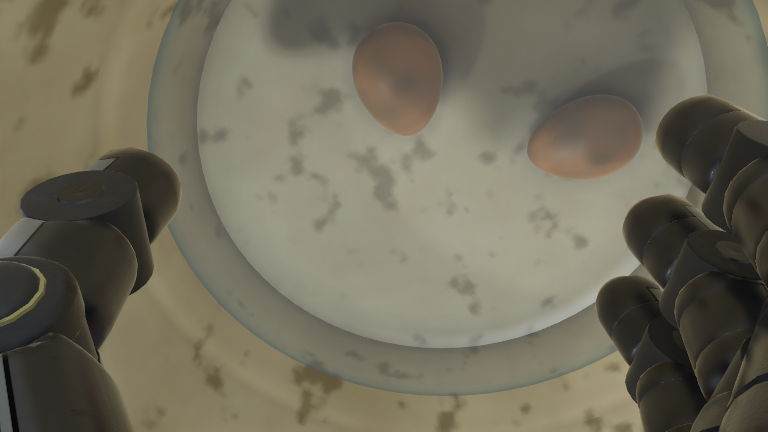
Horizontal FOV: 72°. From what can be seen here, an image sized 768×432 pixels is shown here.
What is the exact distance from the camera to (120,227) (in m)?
0.13

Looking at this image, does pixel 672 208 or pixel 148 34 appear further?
pixel 148 34

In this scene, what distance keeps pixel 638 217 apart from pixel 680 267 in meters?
0.02

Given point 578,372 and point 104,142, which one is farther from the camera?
point 578,372

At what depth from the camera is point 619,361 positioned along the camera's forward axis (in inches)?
12.19

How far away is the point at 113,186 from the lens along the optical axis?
0.13 m

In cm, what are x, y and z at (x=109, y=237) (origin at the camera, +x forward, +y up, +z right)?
(12.0, -0.5, -6.3)

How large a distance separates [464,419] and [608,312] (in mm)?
192

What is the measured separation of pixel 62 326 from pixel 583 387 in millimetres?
296

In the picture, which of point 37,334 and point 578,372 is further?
point 578,372

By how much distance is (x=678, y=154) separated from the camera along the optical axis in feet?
0.44

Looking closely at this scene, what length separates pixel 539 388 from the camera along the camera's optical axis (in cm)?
32.9

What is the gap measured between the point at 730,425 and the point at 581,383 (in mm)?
284

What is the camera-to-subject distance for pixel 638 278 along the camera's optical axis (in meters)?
0.17

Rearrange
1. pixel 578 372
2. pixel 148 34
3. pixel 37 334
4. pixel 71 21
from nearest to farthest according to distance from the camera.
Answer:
pixel 37 334 → pixel 71 21 → pixel 148 34 → pixel 578 372

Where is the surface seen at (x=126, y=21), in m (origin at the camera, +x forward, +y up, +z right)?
(0.202, 0.075, -0.099)

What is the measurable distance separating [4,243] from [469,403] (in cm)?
28.7

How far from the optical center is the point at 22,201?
0.407ft

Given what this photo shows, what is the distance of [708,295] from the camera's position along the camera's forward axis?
119 mm

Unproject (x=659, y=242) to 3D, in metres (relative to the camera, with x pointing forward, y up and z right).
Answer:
(0.142, -0.007, 0.075)

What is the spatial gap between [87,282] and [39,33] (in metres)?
0.11

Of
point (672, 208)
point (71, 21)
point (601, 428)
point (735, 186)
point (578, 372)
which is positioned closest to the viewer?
point (735, 186)

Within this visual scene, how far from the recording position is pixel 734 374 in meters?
0.10
